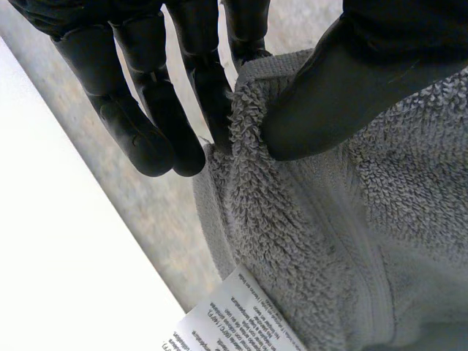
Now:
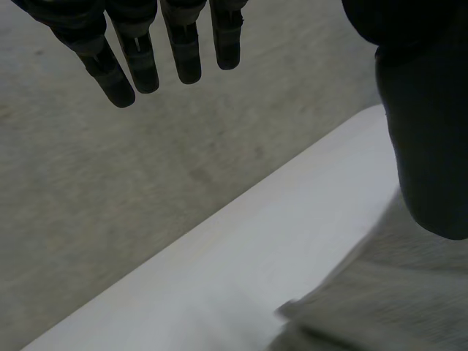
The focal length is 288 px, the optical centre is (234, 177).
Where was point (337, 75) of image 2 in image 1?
out of view
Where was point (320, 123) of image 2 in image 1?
out of view
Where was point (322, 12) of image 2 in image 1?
out of view
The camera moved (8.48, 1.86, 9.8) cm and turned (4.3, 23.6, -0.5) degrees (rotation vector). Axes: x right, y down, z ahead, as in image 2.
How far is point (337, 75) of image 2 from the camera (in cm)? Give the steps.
In image 1: out of view, so can't triangulate
Depth by eye ≈ 92.2 cm
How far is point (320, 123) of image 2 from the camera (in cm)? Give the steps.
In image 1: out of view, so can't triangulate
Depth by eye ≈ 88.9 cm
